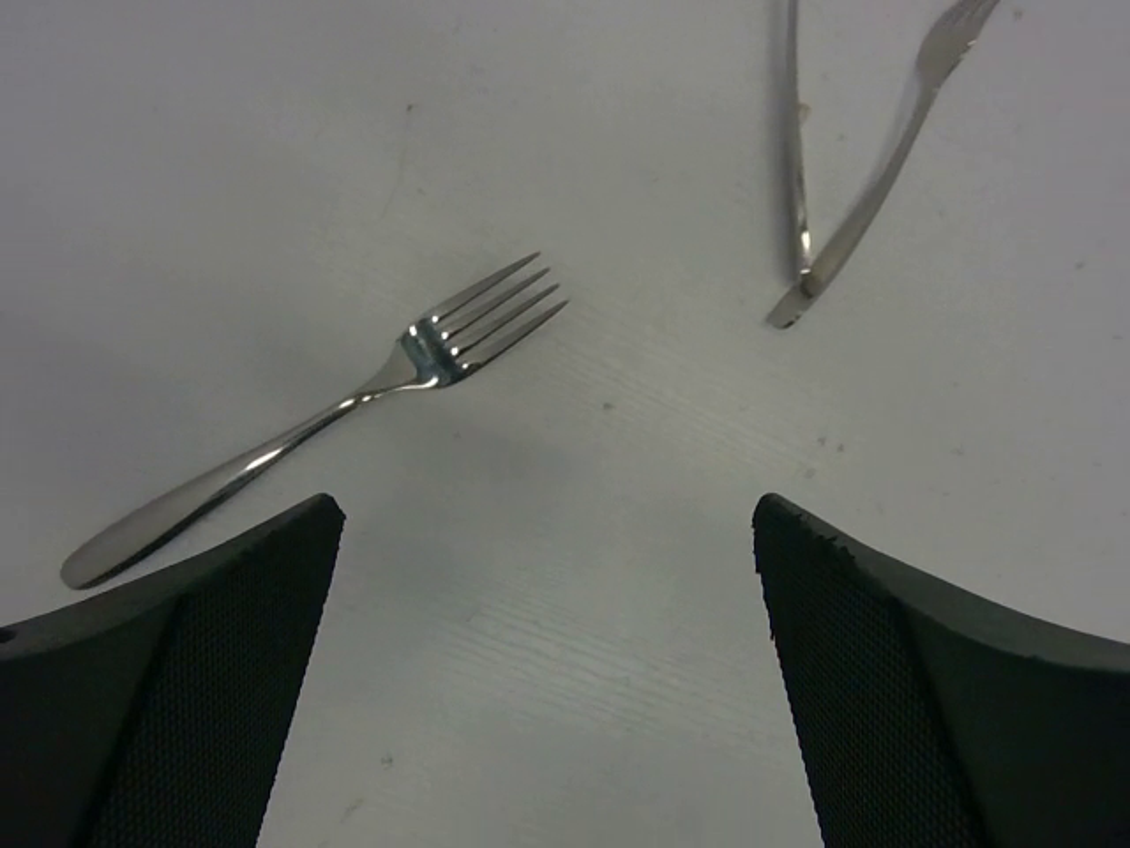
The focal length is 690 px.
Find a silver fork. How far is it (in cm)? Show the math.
Pixel: (456, 336)
Edges: (69, 585), (529, 292)
Size in pixels = √((529 − 69)² + (585 − 292)²) = 545 px
Real size ≈ 18.5 cm
Depth = focal length × real size ÷ size in pixels = 690 × 18.5 ÷ 545 = 23.4 cm
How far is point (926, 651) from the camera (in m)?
0.078
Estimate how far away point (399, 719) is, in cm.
25.1
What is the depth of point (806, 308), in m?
0.258
